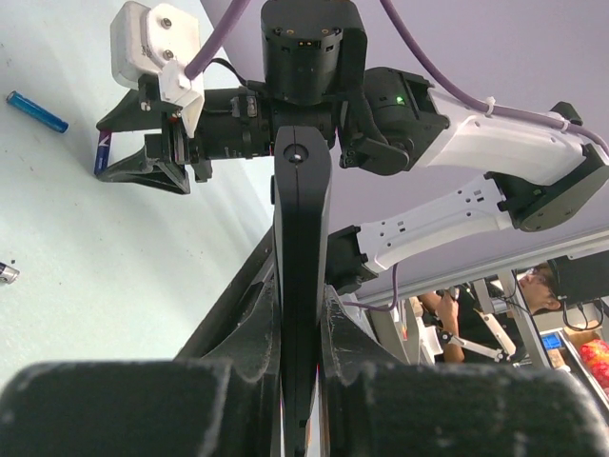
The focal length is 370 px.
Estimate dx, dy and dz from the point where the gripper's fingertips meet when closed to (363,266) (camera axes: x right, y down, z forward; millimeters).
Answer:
(80, 30, 370)

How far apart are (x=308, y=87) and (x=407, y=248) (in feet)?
1.01

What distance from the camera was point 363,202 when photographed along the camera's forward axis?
875 millimetres

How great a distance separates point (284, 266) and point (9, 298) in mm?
242

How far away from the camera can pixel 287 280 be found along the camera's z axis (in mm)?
90

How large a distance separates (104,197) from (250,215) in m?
0.28

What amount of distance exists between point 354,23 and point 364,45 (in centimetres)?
1.7

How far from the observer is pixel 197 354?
0.38 m

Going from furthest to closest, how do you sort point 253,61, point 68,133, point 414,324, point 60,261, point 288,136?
point 414,324 > point 253,61 > point 68,133 > point 60,261 > point 288,136

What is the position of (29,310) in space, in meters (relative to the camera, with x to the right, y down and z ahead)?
(-0.186, 0.053, 0.246)

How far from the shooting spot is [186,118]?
0.25m

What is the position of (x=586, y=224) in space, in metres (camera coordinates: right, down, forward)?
(0.607, -0.016, 0.800)

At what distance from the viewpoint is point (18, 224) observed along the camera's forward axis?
0.26m

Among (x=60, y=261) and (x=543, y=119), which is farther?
(x=543, y=119)

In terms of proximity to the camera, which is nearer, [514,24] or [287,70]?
[287,70]

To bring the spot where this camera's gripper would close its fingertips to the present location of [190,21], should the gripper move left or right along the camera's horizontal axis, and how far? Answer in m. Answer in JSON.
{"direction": "left", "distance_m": 0.068}

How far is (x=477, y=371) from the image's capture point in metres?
0.03

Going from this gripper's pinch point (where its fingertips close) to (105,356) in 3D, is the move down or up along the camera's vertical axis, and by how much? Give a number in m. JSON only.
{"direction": "down", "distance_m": 0.080}

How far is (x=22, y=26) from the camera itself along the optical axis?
311 mm

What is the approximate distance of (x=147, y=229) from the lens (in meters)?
0.37

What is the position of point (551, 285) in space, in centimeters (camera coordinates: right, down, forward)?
(64.3, 14.1, 97.1)

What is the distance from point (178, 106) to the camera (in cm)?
23.1

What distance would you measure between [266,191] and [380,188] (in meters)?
0.30

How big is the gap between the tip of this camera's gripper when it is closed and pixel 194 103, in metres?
0.14

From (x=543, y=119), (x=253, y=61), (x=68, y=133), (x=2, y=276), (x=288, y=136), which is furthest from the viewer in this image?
(x=253, y=61)

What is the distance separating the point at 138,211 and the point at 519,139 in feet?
1.21

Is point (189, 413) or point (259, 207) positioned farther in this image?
point (259, 207)
